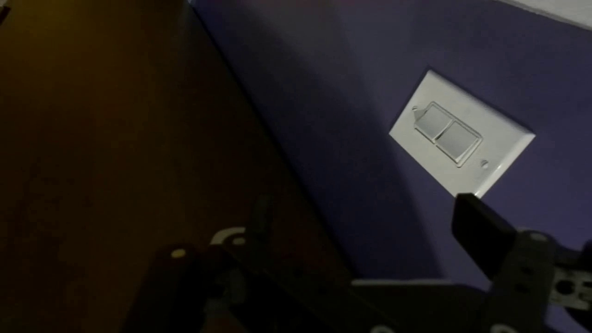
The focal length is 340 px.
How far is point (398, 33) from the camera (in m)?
0.38
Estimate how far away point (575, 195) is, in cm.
23.5
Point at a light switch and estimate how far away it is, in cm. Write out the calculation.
Position in the image: (434, 119)
Opposite edges: (423, 134), (442, 110)
Apparent size = √((442 - 423)² + (134 - 110)²) = 31 px
True size ≈ 2.8 cm
Depth = focal length × true size / apparent size = 340 × 2.8 / 31 = 30.7 cm
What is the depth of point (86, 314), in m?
0.24
